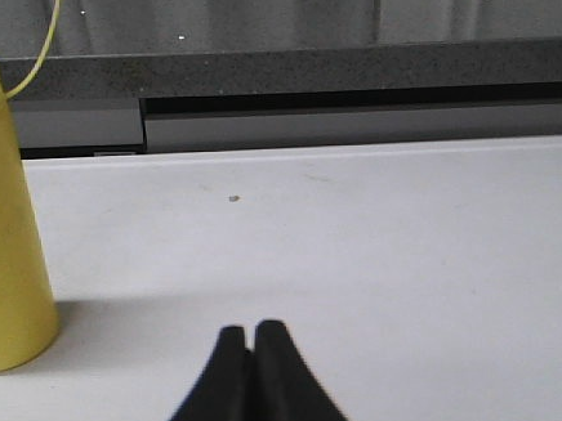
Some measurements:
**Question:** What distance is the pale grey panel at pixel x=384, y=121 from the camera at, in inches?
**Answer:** 23.4 inches, roughly.

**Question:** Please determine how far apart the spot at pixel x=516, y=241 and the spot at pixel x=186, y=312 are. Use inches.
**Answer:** Estimated: 9.2 inches.

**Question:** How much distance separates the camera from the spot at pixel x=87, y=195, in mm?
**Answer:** Around 520 millimeters.

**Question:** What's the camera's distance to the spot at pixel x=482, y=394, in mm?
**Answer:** Looks like 330 millimeters.

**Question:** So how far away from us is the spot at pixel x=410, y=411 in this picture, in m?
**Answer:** Looks like 0.321 meters.

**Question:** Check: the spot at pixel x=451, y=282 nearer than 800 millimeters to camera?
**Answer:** yep

